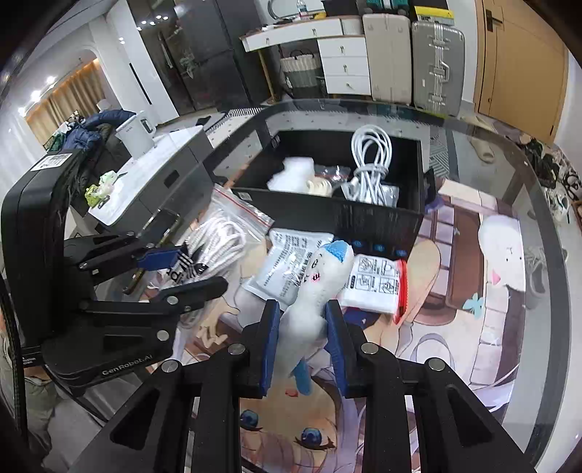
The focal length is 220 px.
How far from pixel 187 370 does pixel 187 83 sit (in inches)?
108.96

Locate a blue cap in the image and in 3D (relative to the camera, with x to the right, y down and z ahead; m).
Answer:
[338, 250], at (0.020, -0.001, 0.119)

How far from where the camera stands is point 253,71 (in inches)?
57.02

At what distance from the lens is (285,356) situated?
10.7 centimetres

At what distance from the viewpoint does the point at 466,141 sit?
0.335 m

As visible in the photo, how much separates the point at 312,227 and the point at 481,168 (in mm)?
341

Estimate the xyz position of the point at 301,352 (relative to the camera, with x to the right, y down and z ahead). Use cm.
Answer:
(0.0, 5.2, 10.7)

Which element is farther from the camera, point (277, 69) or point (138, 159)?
point (277, 69)

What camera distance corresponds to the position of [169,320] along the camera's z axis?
0.359 ft

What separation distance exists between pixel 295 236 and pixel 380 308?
0.105 meters

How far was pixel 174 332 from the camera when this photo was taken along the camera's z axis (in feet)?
0.348

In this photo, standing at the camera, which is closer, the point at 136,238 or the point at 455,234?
the point at 136,238

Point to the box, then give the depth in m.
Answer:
[327,211], 0.181 m

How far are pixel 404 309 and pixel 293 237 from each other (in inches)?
4.81

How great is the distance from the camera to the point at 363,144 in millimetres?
212

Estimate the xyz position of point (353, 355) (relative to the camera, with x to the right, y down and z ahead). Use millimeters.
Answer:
(19, 37, 73)

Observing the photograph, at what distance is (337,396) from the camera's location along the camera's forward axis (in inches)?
5.96

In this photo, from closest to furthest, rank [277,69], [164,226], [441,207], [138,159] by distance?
[441,207] → [164,226] → [138,159] → [277,69]

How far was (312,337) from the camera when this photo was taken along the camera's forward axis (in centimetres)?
10.7
